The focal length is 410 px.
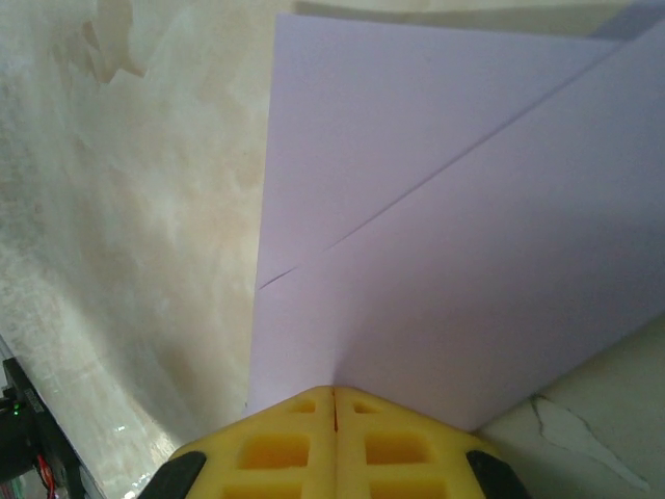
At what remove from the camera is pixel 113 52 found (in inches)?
5.14

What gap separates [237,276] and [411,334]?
2.13 inches

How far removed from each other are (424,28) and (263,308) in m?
0.07

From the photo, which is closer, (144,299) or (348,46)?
(348,46)

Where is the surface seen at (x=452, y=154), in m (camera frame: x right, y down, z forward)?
(0.018, -0.015, 0.062)

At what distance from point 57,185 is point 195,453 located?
192mm

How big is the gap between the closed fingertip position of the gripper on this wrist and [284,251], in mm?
38

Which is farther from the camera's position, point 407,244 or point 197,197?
point 197,197

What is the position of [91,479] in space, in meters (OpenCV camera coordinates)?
(-0.179, 0.168, 0.301)

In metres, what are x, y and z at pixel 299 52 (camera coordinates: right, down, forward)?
(-0.006, -0.039, 0.078)

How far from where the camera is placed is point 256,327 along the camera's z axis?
10.9 cm

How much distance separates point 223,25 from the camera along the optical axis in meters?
0.09

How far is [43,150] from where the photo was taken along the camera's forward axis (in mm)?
206

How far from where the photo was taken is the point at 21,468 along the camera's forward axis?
362 millimetres

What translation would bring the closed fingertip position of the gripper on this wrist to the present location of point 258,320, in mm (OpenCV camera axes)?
(-20, -18, 15)

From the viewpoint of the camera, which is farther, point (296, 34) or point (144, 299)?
point (144, 299)

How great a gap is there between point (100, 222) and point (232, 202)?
0.10 metres

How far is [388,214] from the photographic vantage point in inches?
2.88

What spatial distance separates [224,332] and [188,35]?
8.0cm

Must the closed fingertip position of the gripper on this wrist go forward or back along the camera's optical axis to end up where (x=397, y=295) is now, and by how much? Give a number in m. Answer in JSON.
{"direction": "back", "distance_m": 0.018}

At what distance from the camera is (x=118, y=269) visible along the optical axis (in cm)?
17.0

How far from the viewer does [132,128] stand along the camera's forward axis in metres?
0.13

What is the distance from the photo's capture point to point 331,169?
0.260ft

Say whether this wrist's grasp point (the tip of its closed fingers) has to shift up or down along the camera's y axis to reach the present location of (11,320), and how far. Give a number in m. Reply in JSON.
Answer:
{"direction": "down", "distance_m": 0.030}

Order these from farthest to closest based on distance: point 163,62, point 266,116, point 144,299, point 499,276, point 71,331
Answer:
1. point 71,331
2. point 144,299
3. point 163,62
4. point 266,116
5. point 499,276

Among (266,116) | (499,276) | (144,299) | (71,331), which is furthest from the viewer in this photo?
(71,331)

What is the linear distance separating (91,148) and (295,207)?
4.62 inches
